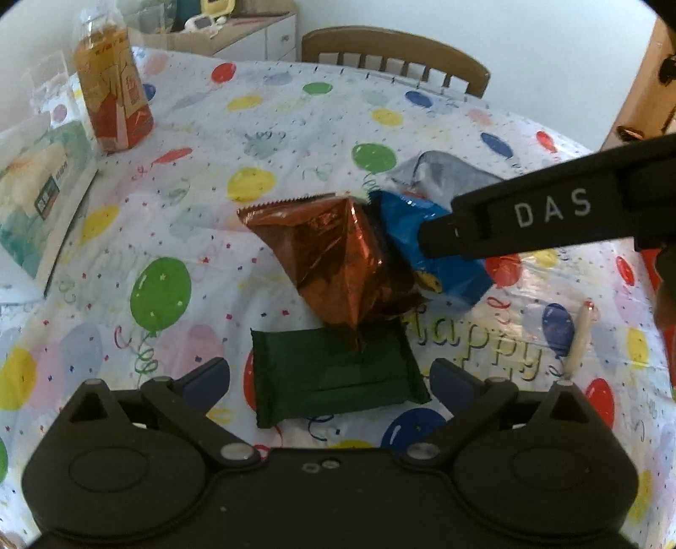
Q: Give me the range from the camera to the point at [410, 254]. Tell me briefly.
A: Roughly 6.4 in.
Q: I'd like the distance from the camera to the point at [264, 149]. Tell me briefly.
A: Roughly 10.6 in.
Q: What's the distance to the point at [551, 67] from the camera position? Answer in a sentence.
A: Its depth is about 27.2 in.
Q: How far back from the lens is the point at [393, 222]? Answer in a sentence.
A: That's 6.4 in.
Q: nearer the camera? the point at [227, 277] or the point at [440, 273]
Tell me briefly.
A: Going with the point at [440, 273].
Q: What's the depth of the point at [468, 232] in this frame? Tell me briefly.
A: Around 4.0 in.
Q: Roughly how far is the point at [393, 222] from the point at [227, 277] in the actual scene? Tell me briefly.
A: About 4.1 in.
